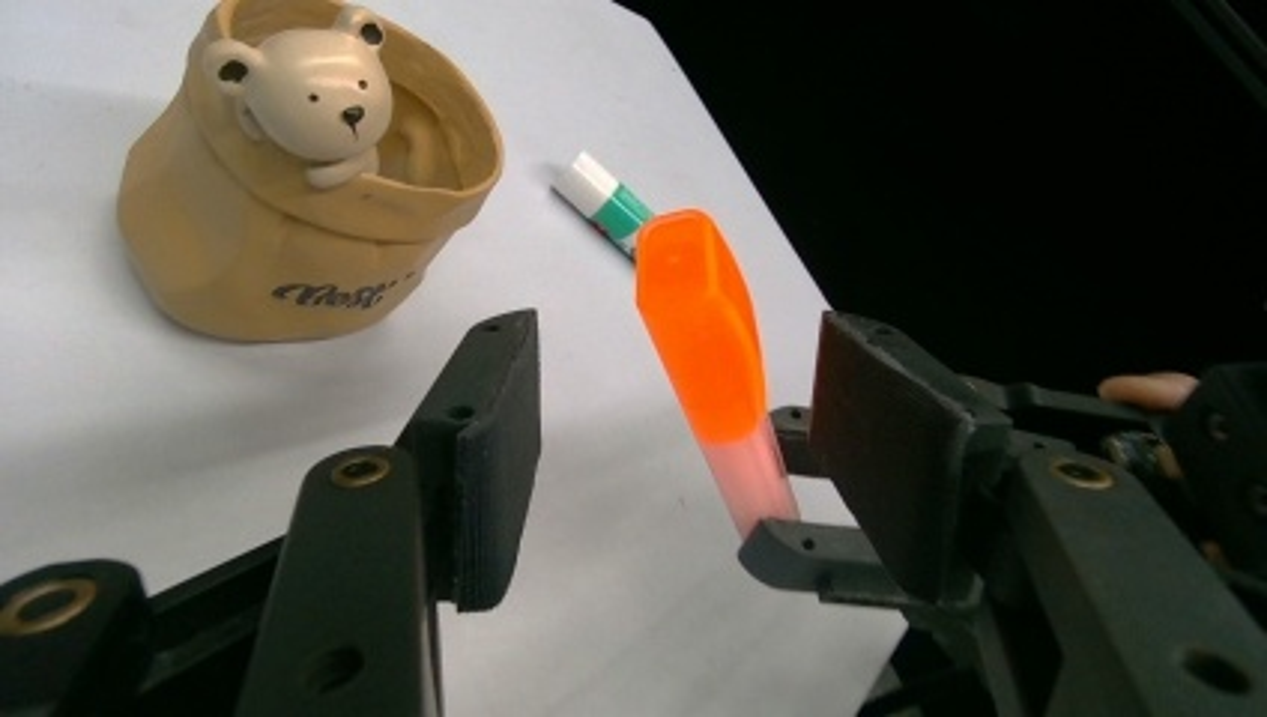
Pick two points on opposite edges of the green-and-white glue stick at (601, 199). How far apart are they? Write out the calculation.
True span: about 2.4 cm
Endpoints: (586, 217), (618, 181)
Span in pixels = sqrt((618 - 586)^2 + (217 - 181)^2) = 48 px
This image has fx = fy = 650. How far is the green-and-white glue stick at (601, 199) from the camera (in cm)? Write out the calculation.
Depth = focal length * true span / span in pixels = 650 * 2.4 / 48 = 32.5 cm
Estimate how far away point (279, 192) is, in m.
0.148
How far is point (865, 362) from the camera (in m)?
0.095
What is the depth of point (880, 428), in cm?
9.0
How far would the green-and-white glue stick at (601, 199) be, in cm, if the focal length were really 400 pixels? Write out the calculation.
Depth = focal length * true span / span in pixels = 400 * 2.4 / 48 = 20.0 cm
